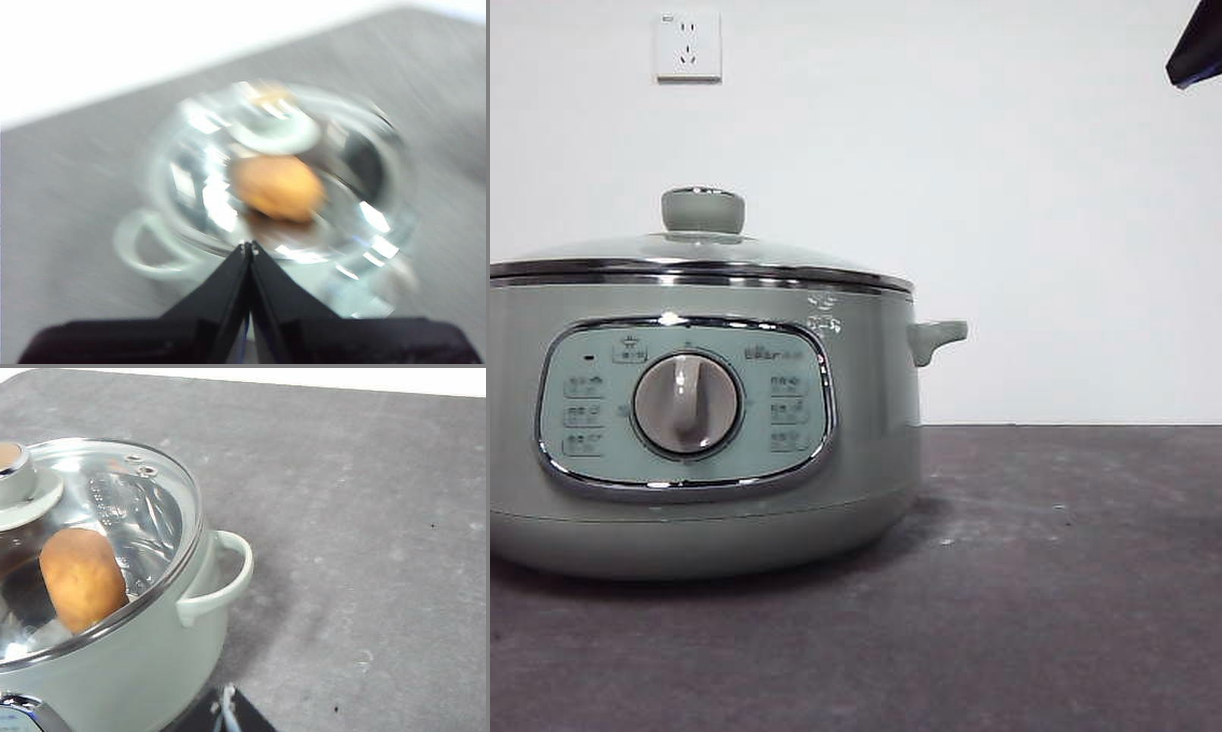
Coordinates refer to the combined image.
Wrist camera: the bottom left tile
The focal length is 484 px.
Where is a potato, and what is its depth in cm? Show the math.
Position in the image: (83, 576)
Endpoints: (47, 590), (116, 564)
Size in the image = sqrt((116 - 47)**2 + (590 - 564)**2) = 74 px
Real size ~ 5.2 cm
Distance from the camera = focal length * real size / size in the image = 484 * 5.2 / 74 = 34.0 cm
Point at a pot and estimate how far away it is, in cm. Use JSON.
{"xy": [119, 684], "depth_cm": 29.5}
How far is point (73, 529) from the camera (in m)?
0.378
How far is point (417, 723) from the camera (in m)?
0.351
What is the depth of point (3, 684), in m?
0.265
